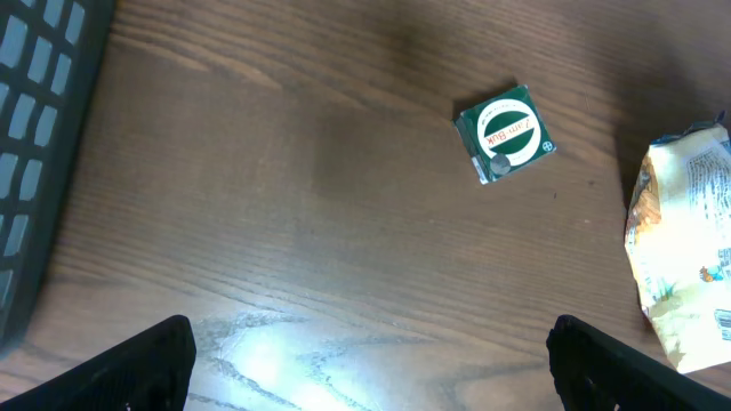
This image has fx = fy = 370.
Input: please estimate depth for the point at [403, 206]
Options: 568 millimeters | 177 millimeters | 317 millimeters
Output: 317 millimeters
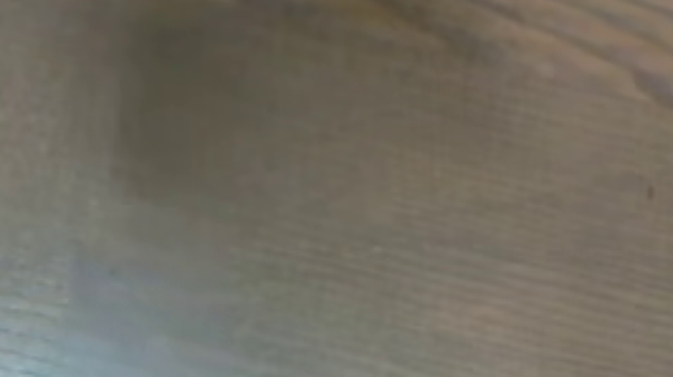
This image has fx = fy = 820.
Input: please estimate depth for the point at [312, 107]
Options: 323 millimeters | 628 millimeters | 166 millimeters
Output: 323 millimeters
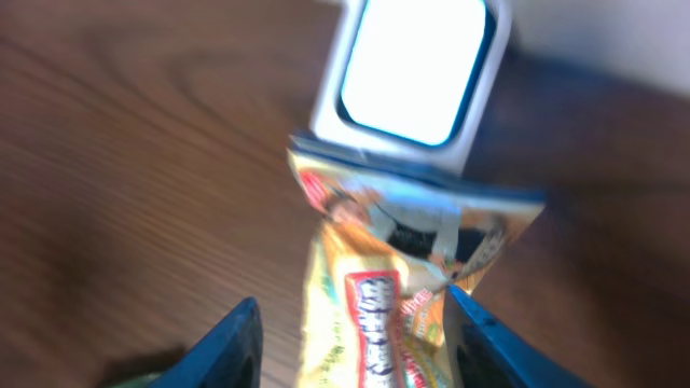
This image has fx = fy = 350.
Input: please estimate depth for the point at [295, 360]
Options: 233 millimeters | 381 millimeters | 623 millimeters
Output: 233 millimeters
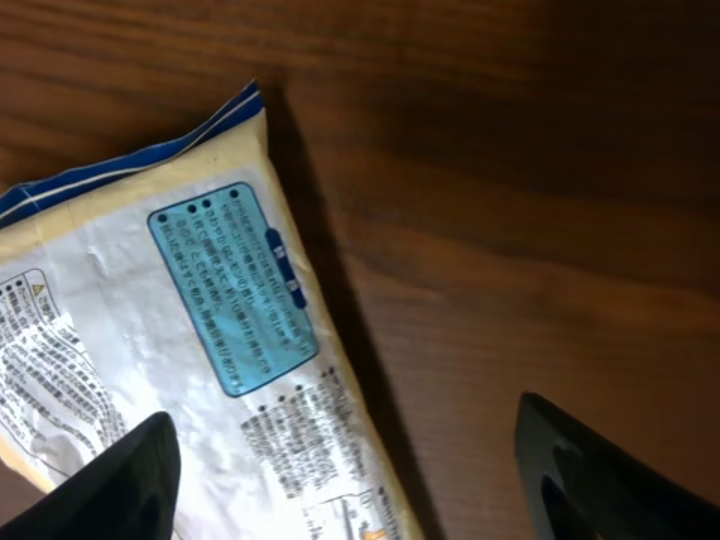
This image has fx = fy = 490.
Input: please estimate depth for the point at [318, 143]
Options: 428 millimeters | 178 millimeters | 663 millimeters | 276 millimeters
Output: 178 millimeters
